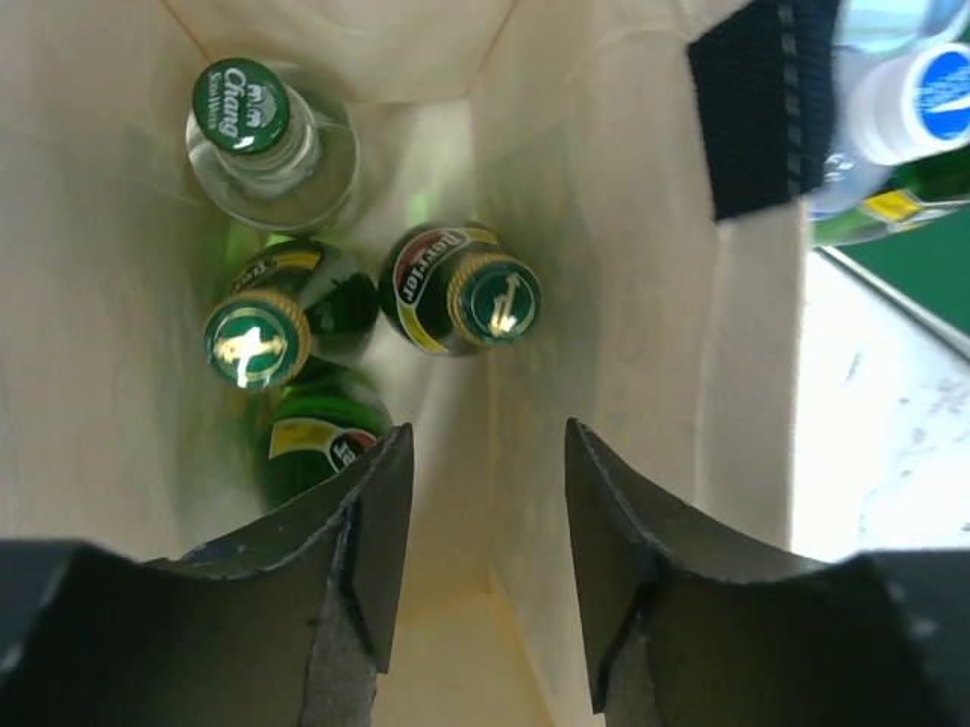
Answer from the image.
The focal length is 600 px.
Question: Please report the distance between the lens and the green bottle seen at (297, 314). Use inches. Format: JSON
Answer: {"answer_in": 6.6}

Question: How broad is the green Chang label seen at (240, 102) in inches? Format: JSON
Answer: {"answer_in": 1.0}

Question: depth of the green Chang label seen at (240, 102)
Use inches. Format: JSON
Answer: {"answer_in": 6.6}

